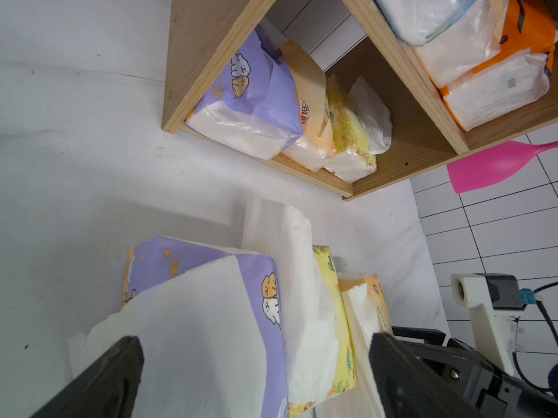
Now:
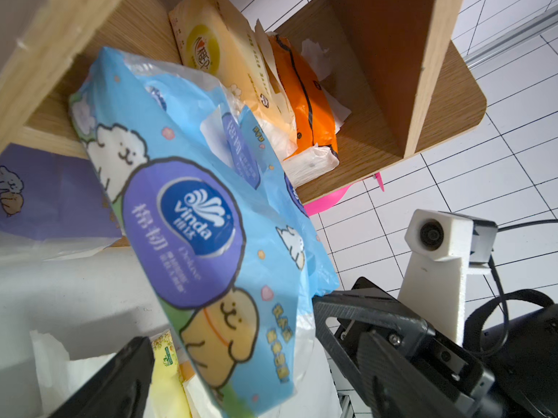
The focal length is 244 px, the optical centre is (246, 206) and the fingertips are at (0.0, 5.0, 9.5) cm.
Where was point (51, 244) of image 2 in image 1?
[259, 121]
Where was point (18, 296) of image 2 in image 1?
[220, 177]
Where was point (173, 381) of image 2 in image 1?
[336, 285]
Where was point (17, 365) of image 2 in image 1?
[221, 224]
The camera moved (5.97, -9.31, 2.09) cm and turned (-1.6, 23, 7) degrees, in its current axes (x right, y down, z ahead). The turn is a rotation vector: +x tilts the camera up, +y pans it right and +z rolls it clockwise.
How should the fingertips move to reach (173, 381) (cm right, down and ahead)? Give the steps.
In image 1: (336, 285)
Lens distortion: small
Corrected for the turn = (336, 285) rotated by (1.6, -23, -7) degrees = (242, 268)
Parallax in y = 268 - 381 = -113 px
Pixels from centre = 268 - 206 = 62 px
Depth = (focal length * move down - pixels from centre * move ahead) / parallax = (244 * (-9.31) - 62 * 2.09) / (-113) = (-2271.64 - 129.58) / (-113) = -2401.22 / (-113) = 21.2 cm
Right of the camera: about -6.4 cm
Down from the camera: about 14.4 cm
Offset = (right, down, depth) - fingertips = (-6.4, 14.4, 21.2) - (0.0, 5.0, 9.5) = (-6.4, 9.4, 11.7) cm
If I closed now, would that point be between the fingertips? no
